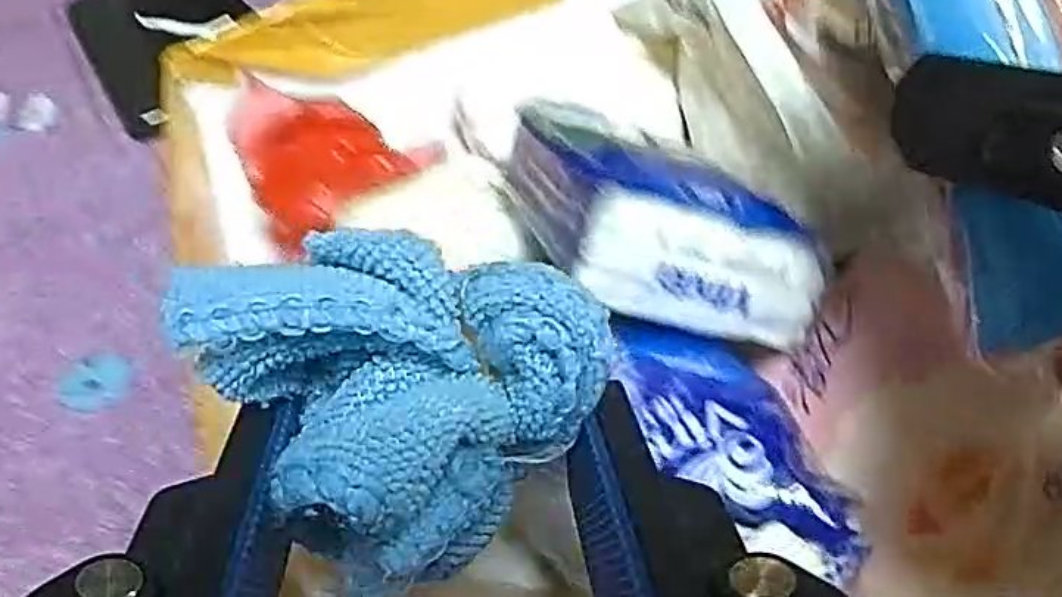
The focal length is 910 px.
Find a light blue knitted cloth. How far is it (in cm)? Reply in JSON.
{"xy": [432, 379], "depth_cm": 10.4}
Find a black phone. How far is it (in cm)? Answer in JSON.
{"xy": [178, 0], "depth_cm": 43.3}
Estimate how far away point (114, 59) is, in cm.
40.2
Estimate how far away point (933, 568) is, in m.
0.13
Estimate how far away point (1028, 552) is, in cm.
12.4
